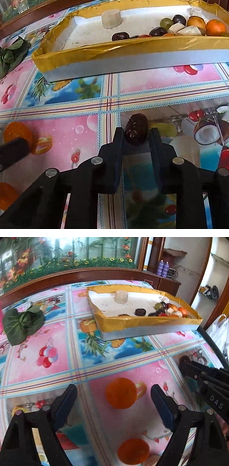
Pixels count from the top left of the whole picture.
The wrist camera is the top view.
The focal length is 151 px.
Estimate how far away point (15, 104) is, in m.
0.175
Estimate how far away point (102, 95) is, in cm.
16.6
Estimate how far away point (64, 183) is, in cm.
6.3
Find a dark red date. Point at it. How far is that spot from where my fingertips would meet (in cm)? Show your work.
Where the fingertips would meet: at (136, 134), depth ≈ 12.9 cm
Dark red date: at (136, 128), depth ≈ 11.8 cm
Forward = object depth − fingertip depth = 11.8 − 12.9 = -1.1 cm
Right of the fingertips ≈ 0.0 cm
Down from the fingertips ≈ -0.8 cm
Straight-line distance = √(forward² + right² + down²) = √((-1.1)² + 0.0² + (-0.8)²) = 1.4 cm
